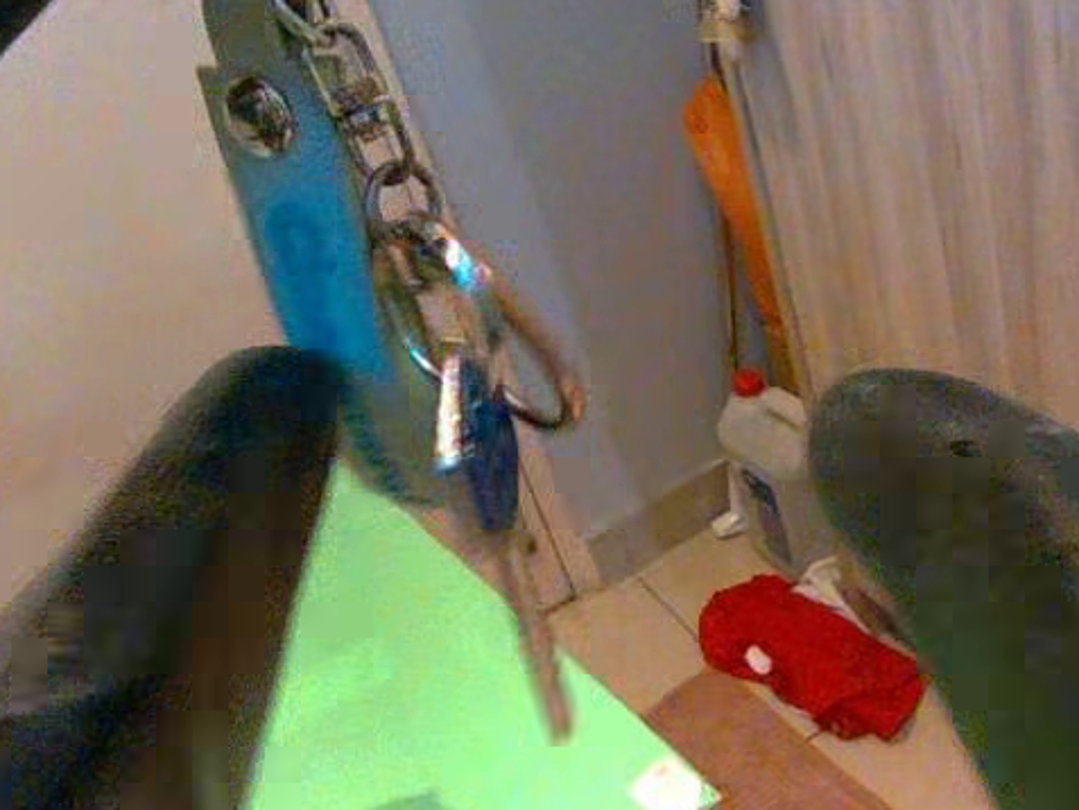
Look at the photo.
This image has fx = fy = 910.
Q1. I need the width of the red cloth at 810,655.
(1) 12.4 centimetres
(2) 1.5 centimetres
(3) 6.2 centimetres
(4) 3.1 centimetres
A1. 1

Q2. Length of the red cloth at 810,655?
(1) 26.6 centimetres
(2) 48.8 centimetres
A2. 1

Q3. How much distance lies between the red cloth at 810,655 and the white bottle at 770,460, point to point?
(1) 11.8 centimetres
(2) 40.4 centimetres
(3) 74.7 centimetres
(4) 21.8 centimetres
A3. 4

